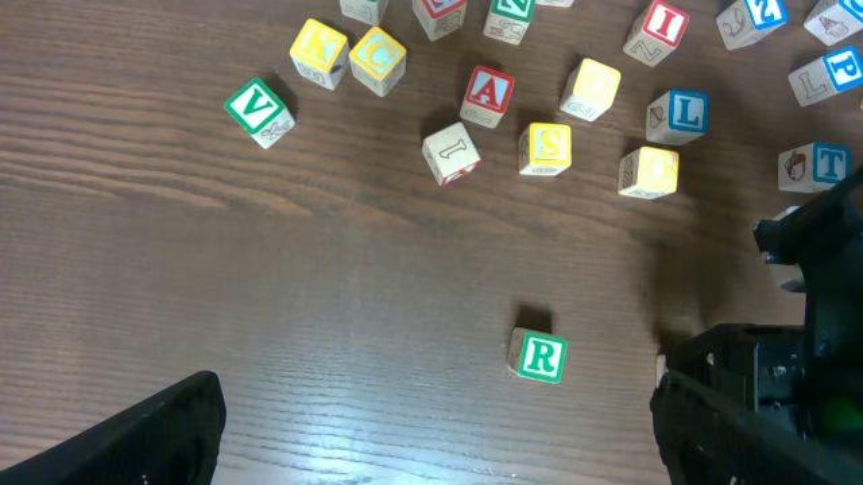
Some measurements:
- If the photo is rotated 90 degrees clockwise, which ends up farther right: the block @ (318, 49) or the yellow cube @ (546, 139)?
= the block
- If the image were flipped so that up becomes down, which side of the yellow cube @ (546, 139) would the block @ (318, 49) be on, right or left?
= left
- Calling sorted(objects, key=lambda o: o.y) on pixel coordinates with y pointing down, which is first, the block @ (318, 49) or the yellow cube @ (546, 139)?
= the block
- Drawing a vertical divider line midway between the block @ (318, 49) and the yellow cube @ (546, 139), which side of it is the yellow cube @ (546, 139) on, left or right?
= right
